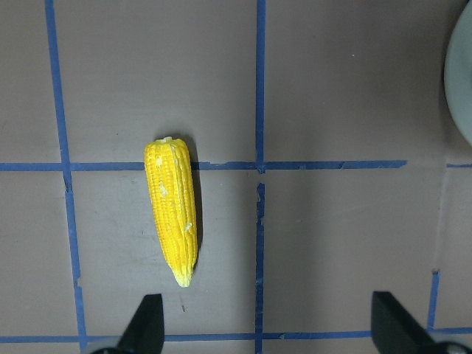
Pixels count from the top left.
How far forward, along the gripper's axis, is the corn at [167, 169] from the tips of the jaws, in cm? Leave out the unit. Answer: 22
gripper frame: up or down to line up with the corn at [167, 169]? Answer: up
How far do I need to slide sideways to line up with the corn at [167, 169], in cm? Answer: left 9
